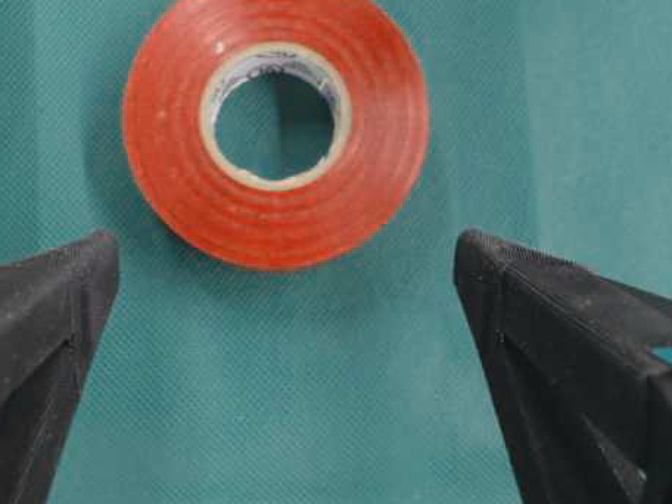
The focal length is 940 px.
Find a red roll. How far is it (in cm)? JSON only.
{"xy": [382, 152], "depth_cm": 22.5}
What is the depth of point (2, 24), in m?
0.25
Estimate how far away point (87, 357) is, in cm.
15.5
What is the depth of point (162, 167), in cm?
22.4
